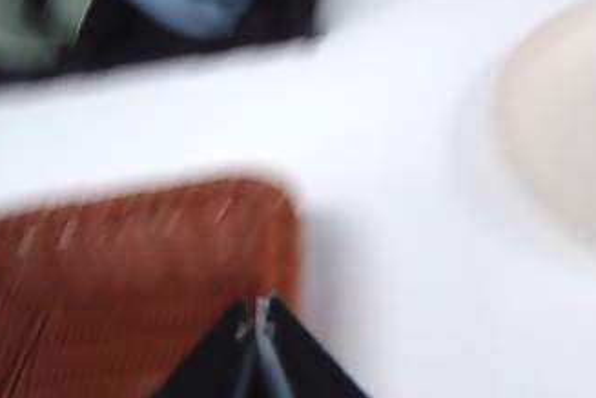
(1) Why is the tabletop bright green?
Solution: It isn't green; it's white.
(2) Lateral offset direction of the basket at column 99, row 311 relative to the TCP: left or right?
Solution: left
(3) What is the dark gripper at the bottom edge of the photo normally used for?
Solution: It is used for grasping and holding objects.
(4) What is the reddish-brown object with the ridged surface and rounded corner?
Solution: It looks like a woven-style basket or tray.
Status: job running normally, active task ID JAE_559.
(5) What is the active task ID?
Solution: JAE_559
